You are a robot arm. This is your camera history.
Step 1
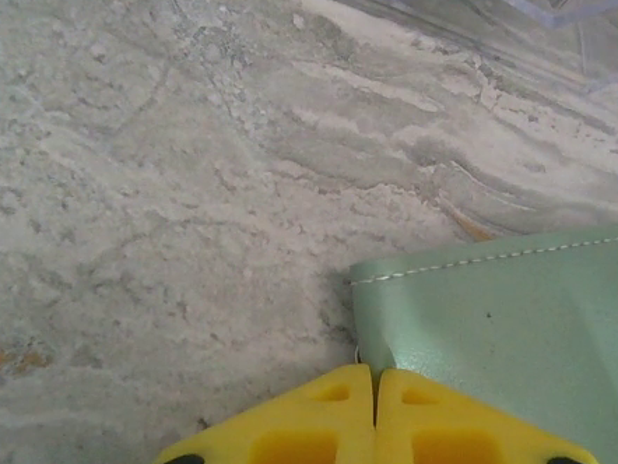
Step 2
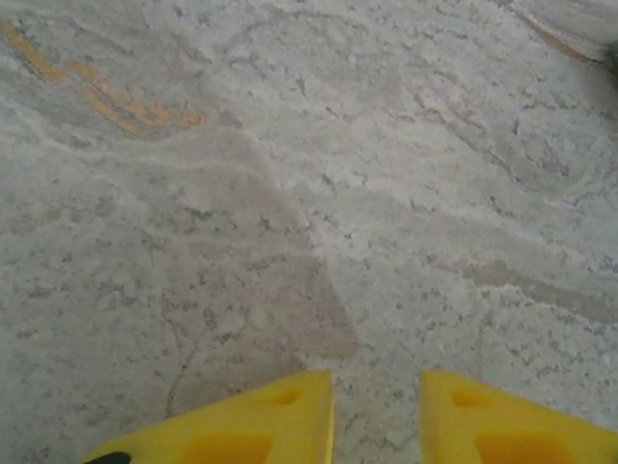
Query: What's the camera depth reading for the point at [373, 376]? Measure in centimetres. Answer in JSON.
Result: {"answer_cm": 10.1}
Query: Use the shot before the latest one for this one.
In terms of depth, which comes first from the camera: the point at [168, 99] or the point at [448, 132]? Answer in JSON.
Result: {"answer": "point at [168, 99]"}
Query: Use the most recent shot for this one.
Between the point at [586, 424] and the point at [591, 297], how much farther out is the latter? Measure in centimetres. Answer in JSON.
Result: {"answer_cm": 4.7}
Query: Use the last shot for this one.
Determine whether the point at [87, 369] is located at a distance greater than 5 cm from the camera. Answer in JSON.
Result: {"answer": true}
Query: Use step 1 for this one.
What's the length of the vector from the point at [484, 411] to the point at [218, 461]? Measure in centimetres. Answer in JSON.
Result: {"answer_cm": 3.5}
